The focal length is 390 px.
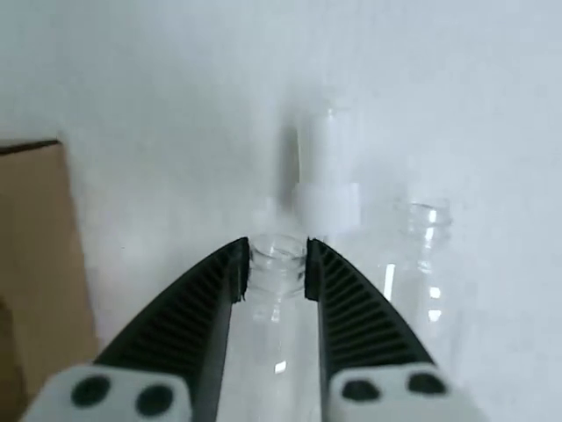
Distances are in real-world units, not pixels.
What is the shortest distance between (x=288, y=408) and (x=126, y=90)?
14.8 cm

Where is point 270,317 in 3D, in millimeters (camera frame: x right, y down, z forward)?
(-7, 44, 165)

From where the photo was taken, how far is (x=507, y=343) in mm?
178

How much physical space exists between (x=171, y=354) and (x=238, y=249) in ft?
0.152

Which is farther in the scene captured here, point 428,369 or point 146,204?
point 146,204

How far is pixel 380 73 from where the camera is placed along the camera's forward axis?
14.6 centimetres

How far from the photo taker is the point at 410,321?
0.563 feet

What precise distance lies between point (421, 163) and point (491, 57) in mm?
44

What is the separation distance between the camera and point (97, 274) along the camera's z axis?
0.526ft

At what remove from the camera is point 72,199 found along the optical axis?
15.0cm

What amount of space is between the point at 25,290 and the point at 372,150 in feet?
0.412

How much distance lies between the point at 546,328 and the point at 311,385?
4.24 inches

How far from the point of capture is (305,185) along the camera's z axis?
0.485 feet

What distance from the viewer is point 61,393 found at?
0.239 feet

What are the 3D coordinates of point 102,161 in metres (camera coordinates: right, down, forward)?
(-0.070, -0.019, 0.151)

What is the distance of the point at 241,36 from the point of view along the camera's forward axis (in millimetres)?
142

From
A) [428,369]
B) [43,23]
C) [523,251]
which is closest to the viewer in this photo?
[428,369]

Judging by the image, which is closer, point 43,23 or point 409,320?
point 43,23

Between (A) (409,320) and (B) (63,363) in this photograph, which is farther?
(A) (409,320)

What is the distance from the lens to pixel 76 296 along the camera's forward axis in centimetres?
15.0

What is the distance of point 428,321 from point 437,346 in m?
0.014

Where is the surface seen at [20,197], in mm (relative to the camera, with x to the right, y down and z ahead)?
(-79, -4, 117)

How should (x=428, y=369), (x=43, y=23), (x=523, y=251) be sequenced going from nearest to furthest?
(x=428, y=369), (x=43, y=23), (x=523, y=251)
